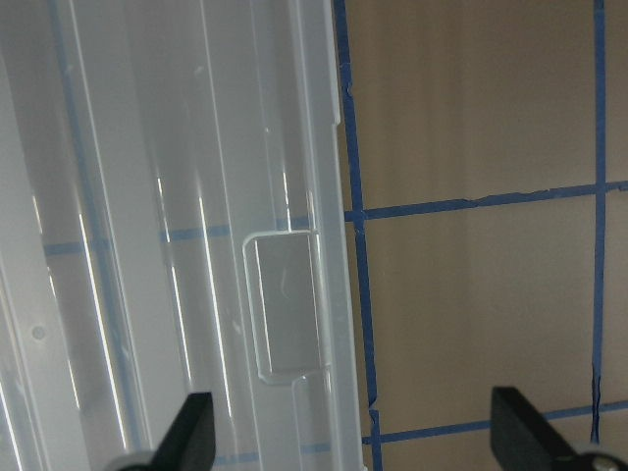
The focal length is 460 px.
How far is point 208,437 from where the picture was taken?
0.137 meters

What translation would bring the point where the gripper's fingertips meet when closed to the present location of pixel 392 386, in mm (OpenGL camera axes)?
(66, -97, -310)

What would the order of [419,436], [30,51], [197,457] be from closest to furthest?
[197,457]
[30,51]
[419,436]

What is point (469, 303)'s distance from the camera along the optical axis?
0.458 meters

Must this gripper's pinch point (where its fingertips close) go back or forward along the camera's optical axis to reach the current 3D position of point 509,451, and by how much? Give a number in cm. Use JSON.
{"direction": "back", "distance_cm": 2.9}

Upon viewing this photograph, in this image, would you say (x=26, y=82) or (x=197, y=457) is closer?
(x=197, y=457)

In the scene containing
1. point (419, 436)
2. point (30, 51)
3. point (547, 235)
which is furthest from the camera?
point (419, 436)

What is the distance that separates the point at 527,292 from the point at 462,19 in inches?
10.60

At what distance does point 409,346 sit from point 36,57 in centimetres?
43.2

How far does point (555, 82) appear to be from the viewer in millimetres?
421

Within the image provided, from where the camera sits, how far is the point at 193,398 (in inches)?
5.49

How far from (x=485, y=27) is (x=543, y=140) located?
0.386 ft

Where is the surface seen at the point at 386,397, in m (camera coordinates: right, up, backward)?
(0.072, -0.168, -0.472)

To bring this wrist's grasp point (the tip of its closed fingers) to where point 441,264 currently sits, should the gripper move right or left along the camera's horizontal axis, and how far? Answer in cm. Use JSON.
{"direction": "right", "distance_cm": 11.1}

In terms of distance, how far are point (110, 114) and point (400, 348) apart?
0.352 metres

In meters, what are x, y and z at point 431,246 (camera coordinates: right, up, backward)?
(0.112, -0.011, -0.444)

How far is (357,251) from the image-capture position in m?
0.440

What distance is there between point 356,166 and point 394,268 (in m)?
0.106

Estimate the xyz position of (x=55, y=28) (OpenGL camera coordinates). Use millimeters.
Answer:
(-220, 175, -383)

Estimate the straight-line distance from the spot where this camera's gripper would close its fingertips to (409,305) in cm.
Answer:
30.5

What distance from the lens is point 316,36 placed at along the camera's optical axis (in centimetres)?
21.8

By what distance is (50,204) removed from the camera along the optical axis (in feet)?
1.350

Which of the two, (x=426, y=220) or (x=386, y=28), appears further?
(x=426, y=220)

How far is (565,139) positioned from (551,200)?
0.059 metres

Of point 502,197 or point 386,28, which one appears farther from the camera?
point 502,197

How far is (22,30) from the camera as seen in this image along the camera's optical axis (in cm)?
38.2

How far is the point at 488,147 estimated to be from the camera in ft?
1.408
